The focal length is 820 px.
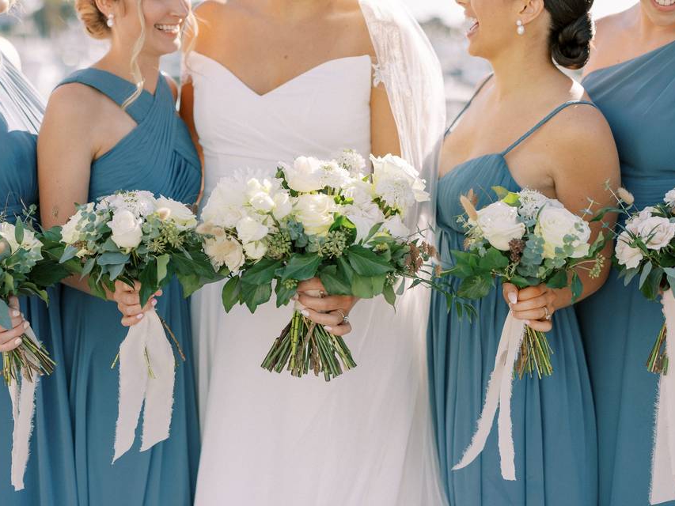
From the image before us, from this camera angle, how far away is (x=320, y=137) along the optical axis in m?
3.83

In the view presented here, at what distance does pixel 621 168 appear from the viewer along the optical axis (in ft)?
11.8

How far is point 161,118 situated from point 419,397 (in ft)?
5.83

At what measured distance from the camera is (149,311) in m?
3.36

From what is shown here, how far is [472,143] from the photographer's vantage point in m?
3.74

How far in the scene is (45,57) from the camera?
15.3m

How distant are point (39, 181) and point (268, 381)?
136 cm

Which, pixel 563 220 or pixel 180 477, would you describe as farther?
pixel 180 477

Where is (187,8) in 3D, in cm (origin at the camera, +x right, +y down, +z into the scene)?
(-71, -117, 390)

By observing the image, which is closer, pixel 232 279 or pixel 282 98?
pixel 232 279

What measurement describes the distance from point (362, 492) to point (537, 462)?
78 centimetres

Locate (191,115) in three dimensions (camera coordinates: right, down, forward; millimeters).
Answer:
(-738, -696, 4123)

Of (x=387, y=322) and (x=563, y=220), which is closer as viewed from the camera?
(x=563, y=220)

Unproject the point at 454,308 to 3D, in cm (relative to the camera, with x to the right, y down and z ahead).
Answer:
(52, 25, 367)

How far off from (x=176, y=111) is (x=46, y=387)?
1.43 metres

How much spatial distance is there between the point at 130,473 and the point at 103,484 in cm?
13

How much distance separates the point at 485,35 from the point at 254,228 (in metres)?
1.48

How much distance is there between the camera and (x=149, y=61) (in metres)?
3.90

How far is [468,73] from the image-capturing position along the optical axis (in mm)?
15012

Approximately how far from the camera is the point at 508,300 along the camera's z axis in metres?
3.15

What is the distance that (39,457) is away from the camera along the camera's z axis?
356cm
